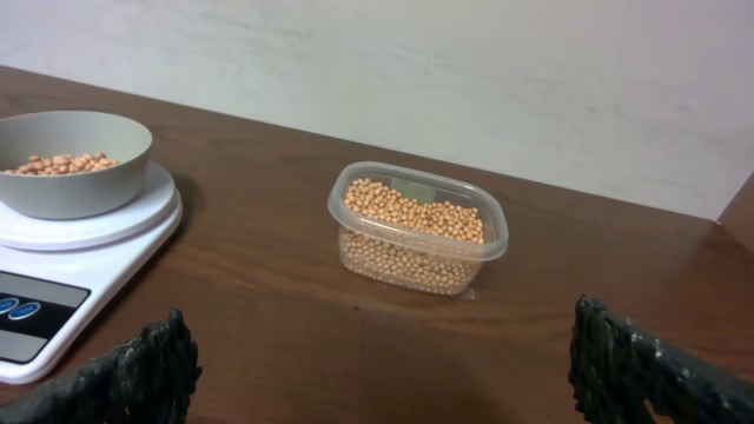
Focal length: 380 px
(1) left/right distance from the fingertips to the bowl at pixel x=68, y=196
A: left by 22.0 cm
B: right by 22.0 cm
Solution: A
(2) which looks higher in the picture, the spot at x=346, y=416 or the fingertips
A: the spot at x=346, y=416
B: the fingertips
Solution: B
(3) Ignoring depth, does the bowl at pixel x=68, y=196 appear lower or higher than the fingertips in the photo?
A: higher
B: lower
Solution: A
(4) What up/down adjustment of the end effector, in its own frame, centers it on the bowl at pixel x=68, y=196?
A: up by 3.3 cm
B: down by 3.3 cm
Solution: B
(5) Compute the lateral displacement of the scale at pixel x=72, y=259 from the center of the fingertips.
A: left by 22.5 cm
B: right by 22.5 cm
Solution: A
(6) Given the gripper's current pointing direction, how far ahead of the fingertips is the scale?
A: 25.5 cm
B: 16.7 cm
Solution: B
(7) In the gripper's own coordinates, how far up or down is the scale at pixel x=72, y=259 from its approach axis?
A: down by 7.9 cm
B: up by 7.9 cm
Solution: A
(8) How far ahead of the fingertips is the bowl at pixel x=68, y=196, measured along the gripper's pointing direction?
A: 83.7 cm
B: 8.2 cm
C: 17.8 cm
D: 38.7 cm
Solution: C
